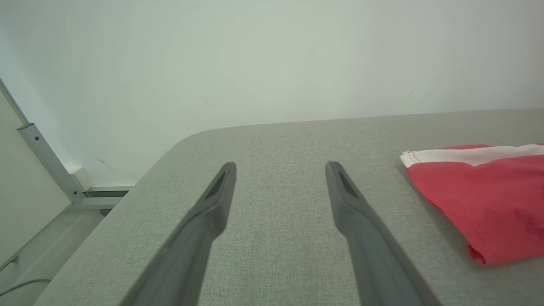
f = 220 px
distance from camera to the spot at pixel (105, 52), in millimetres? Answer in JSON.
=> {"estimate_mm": 651}
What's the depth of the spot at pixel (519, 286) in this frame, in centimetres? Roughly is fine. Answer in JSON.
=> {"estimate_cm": 17}
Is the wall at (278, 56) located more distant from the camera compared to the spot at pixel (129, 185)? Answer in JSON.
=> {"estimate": false}
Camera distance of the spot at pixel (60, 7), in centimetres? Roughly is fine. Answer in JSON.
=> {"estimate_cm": 61}
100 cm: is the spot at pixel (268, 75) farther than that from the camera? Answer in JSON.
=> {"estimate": false}
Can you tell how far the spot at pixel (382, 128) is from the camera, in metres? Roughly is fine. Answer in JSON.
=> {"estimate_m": 0.42}
